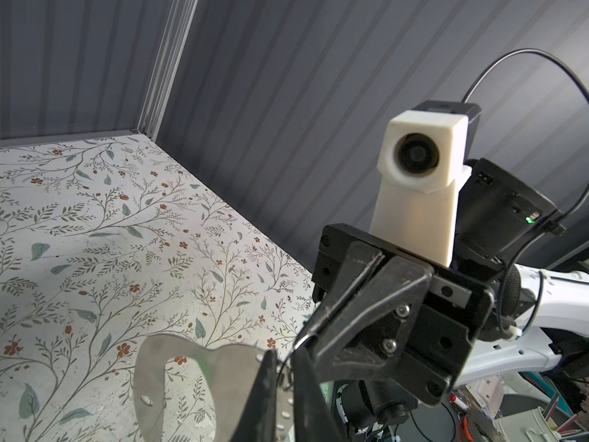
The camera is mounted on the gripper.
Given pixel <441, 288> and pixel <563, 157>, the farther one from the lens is pixel <563, 157>.
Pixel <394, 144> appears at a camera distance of 5.1 inches.
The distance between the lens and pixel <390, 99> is 21.1 inches.
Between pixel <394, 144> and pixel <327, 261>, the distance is 3.5 inches.
